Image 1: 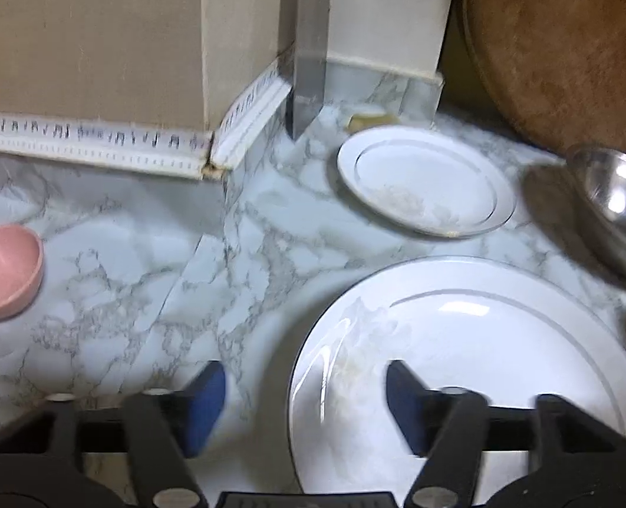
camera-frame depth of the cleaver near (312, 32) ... 36 cm
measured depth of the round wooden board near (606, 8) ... 31 cm
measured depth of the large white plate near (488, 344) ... 22 cm
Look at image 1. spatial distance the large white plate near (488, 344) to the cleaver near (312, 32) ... 30 cm
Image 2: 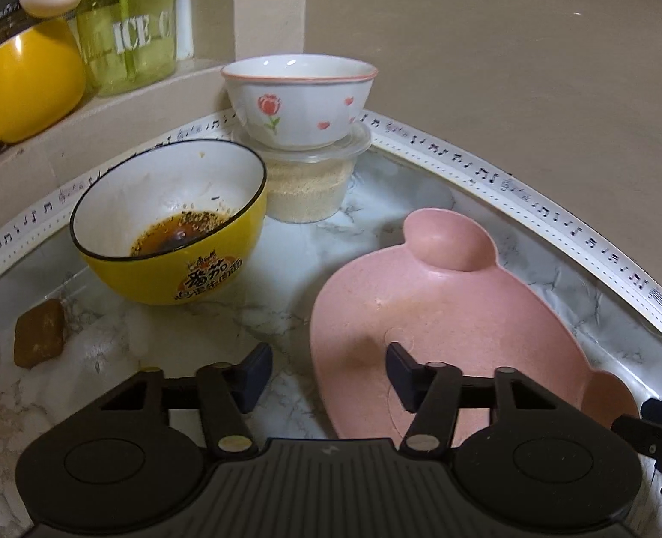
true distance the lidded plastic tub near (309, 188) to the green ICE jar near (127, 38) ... 19 cm
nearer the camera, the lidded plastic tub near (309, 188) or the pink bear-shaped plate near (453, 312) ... the pink bear-shaped plate
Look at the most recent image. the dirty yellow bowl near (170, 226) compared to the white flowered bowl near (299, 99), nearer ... the white flowered bowl
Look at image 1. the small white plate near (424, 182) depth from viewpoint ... 37 cm
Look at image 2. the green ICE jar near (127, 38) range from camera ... 16 cm
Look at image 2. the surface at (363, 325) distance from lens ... 19 cm
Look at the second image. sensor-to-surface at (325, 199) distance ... 25 cm
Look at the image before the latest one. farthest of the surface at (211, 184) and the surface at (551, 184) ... the surface at (551, 184)
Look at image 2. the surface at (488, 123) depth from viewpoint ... 20 cm
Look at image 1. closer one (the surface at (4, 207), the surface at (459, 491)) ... the surface at (459, 491)
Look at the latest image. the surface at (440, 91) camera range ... 21 cm
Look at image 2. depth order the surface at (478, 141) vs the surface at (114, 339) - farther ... the surface at (478, 141)
